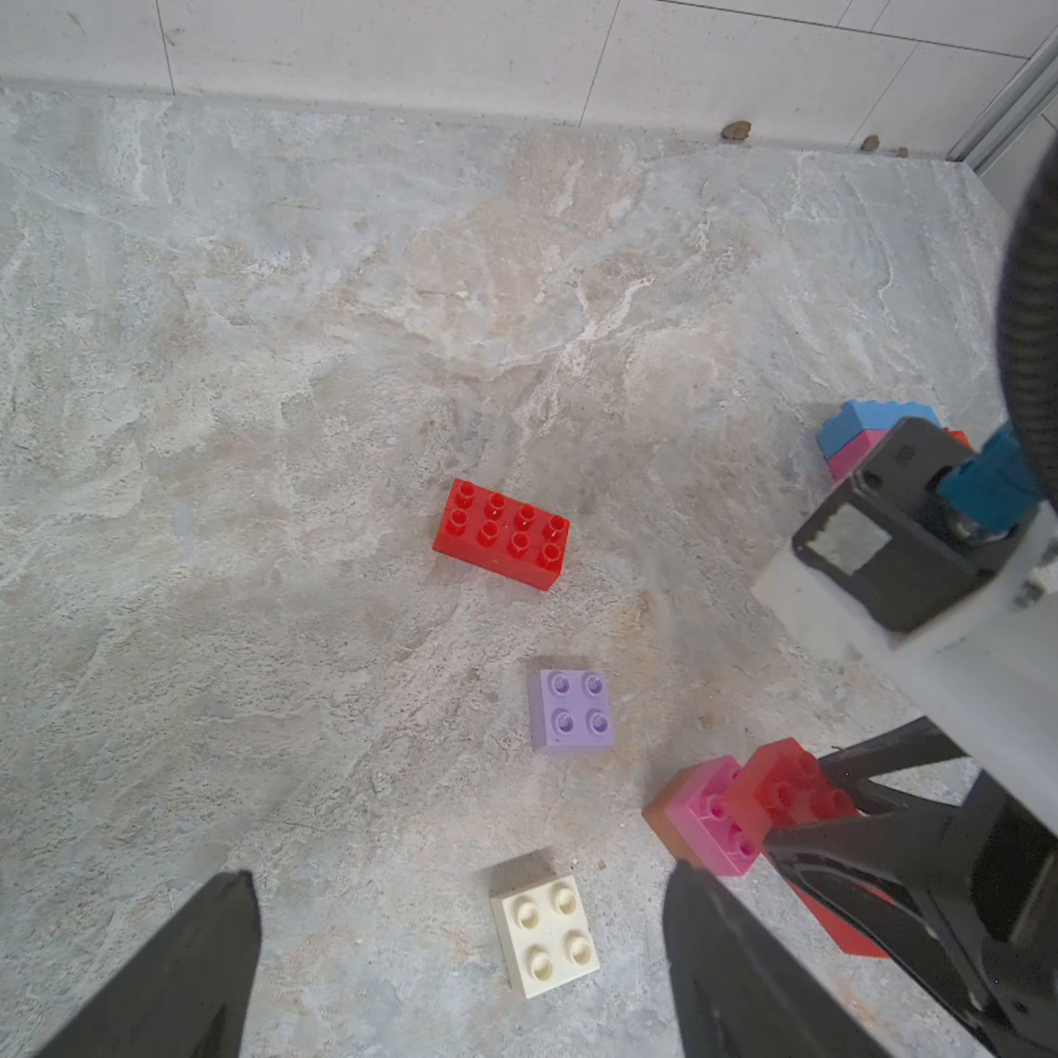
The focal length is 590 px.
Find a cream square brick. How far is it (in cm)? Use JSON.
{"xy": [545, 933], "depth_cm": 22.4}
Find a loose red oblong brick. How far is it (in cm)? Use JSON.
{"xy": [502, 533], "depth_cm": 28.4}
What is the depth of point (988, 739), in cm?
12.4
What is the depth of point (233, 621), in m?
0.257
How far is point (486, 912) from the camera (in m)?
0.232
